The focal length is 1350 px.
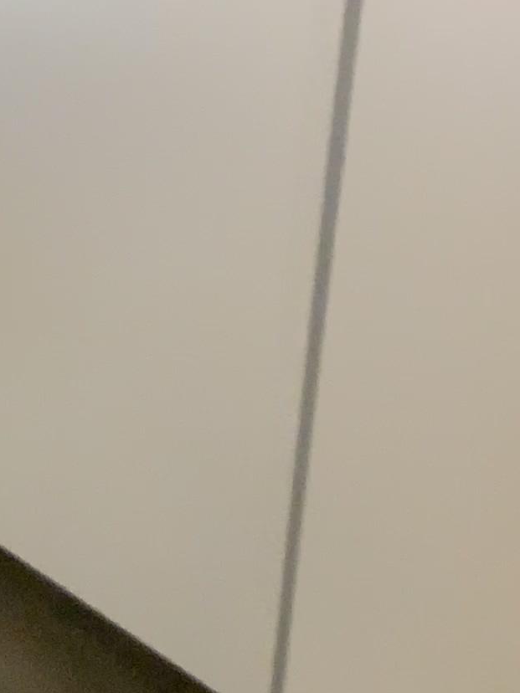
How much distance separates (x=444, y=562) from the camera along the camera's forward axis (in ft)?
7.01

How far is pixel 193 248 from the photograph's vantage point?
99.1 inches

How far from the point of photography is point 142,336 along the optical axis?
266 centimetres

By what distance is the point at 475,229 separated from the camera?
2020mm

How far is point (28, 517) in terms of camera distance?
10.1 ft

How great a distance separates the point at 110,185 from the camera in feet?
8.80

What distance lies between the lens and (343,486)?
7.52ft

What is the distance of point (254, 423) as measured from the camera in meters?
2.44

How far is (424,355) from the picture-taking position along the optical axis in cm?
212
